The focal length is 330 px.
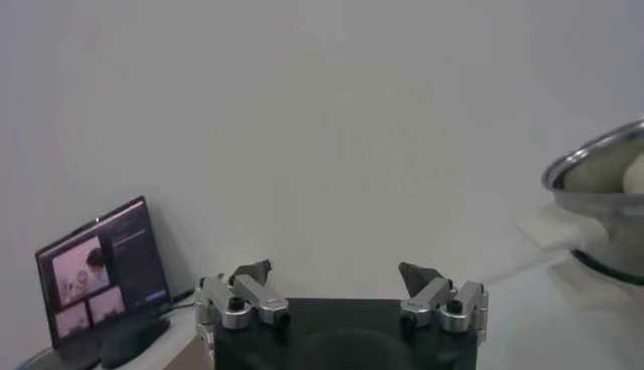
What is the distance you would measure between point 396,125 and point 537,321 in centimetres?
38.8

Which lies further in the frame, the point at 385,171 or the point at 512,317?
the point at 385,171

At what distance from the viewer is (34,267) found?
848 mm

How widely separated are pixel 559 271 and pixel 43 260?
41.26 inches

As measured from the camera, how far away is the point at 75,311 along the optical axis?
76.5cm

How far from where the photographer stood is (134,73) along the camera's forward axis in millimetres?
733

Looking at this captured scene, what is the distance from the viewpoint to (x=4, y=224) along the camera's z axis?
85.9cm

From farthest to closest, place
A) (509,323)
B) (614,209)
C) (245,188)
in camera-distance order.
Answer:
1. (245,188)
2. (509,323)
3. (614,209)

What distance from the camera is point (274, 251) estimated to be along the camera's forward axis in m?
0.707

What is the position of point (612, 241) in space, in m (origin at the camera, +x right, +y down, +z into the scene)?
(0.224, 0.043, 0.254)

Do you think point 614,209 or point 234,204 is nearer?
point 614,209

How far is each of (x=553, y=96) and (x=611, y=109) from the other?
8.9cm

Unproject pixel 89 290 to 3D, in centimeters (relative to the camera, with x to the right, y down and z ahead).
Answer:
(-54.2, 23.9, 75.6)

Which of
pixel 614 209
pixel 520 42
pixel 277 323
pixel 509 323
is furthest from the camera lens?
pixel 520 42

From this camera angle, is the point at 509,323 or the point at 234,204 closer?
the point at 509,323

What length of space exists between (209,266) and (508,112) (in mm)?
684

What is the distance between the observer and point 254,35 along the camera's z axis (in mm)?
670

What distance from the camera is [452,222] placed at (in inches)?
24.77

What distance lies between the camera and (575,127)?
1.863 feet

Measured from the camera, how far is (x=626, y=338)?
0.382 m

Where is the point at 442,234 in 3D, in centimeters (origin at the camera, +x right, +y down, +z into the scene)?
(22.8, 9.3, 63.5)

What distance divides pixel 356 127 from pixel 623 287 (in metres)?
0.467

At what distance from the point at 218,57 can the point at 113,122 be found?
30.0cm
